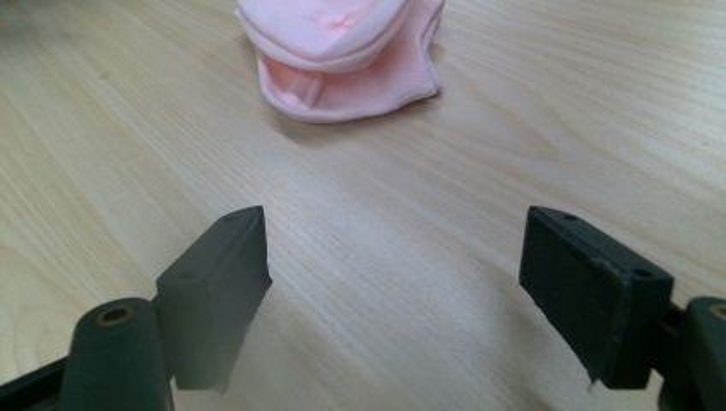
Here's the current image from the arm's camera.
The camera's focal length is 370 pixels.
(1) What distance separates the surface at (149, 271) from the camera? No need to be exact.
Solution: Roughly 5 in.
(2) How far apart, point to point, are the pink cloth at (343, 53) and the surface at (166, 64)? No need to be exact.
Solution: That's roughly 4 in.
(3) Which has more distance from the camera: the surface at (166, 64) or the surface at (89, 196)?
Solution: It would be the surface at (166, 64).
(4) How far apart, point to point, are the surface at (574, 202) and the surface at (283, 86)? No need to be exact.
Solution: About 5 in, straight-line.
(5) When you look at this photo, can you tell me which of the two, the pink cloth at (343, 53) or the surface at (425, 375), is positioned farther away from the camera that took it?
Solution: The farther one is the pink cloth at (343, 53).
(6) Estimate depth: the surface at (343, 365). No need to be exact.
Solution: 4 in.
